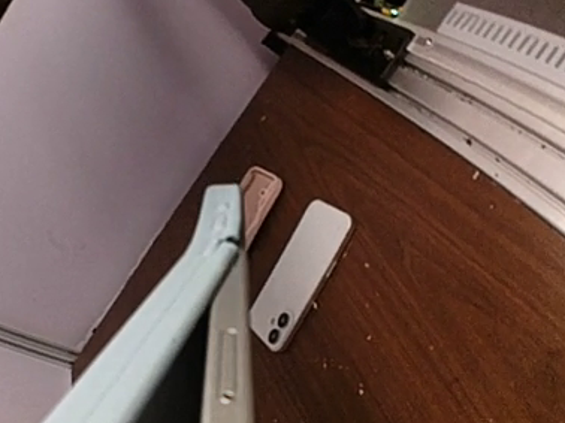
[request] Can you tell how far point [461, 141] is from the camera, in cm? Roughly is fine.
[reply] Maybe 40 cm.
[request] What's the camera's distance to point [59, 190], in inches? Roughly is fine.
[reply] Maybe 30 in.
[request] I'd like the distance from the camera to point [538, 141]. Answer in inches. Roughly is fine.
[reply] Looks like 13 in.
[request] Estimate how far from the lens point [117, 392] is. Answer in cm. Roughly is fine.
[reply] Its depth is about 7 cm.
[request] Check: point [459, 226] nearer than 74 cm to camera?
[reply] Yes.
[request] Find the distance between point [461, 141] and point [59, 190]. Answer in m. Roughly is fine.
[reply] Just about 0.63 m.
